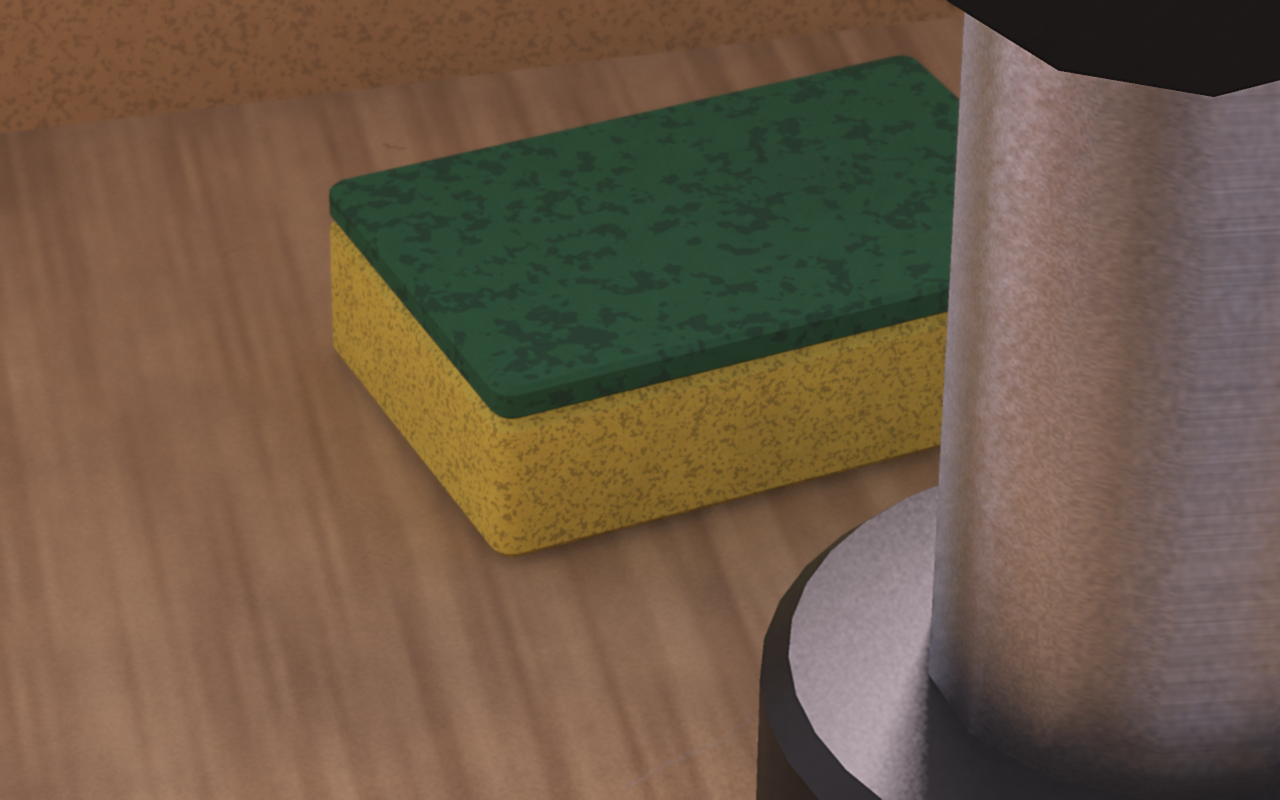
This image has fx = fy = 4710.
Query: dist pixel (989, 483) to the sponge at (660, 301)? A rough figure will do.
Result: Approximately 133 mm
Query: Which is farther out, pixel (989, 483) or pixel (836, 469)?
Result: Pixel (836, 469)
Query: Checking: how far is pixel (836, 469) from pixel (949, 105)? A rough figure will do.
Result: Approximately 77 mm
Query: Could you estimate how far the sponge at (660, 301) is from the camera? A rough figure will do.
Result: Approximately 754 mm
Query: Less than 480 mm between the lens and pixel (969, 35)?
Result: No
